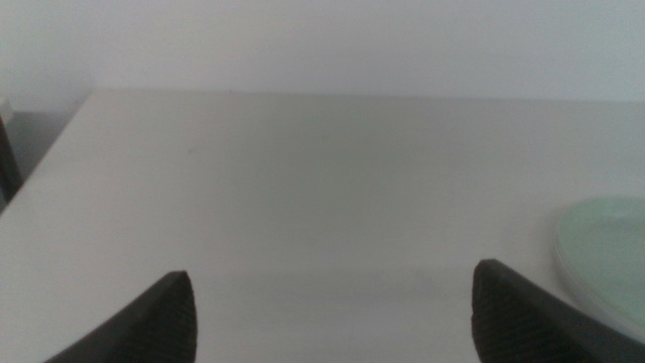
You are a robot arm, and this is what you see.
Which way is the green bowl at (612, 255) from the fingertips, left or right, and how far?
0.242 meters to the right.
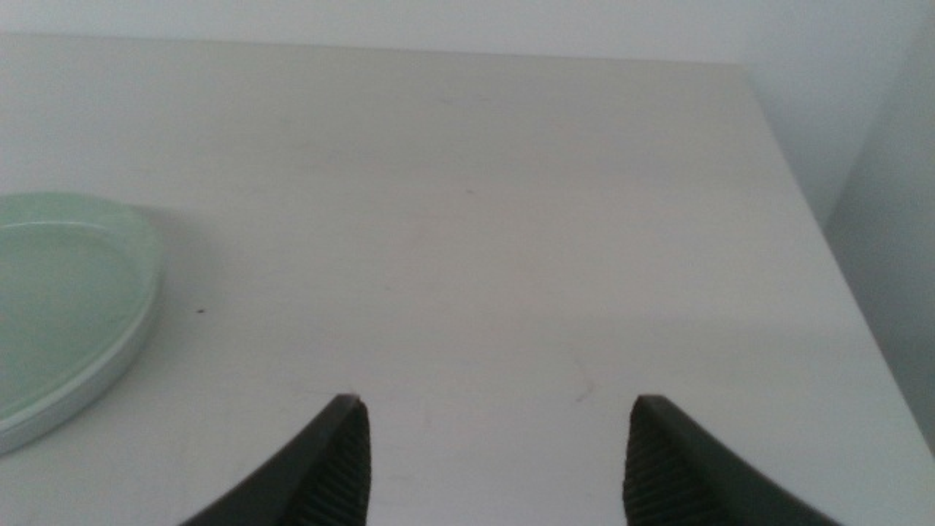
Which way is the green bowl at (63, 306) from the fingertips, left or right, and how far?
0.220 meters to the left.
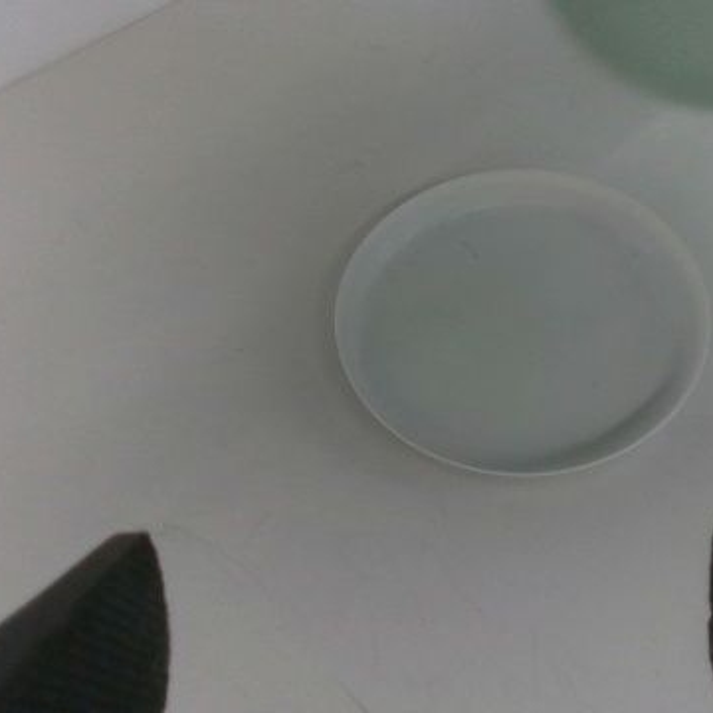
Which way is the white bowl at (521, 323) from the fingertips, left or right, and how far?
0.051 meters to the right.
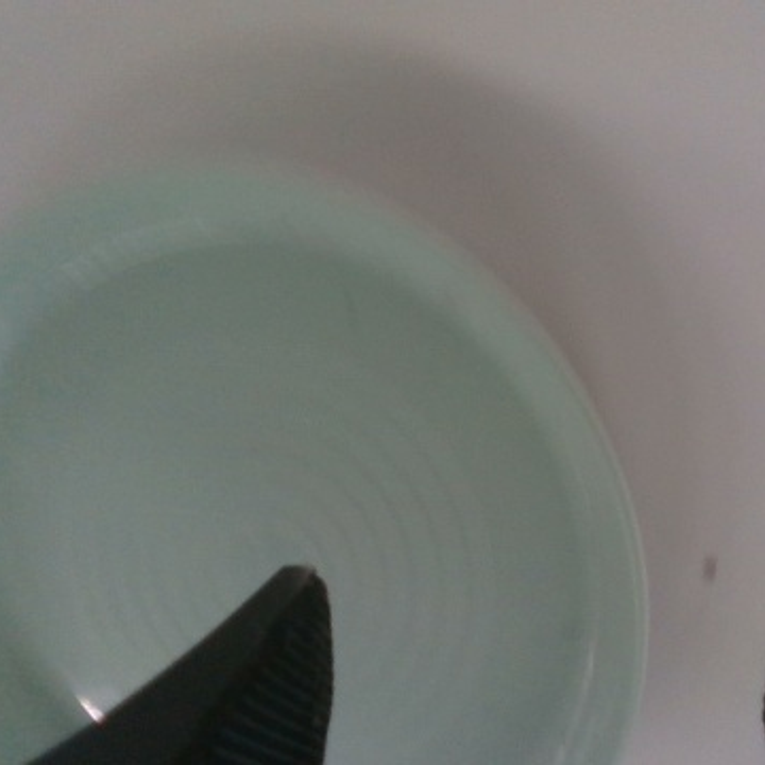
Which way is the pale green bowl at (243, 468) from the fingertips, left or right, and how far?
0.070 meters to the left.
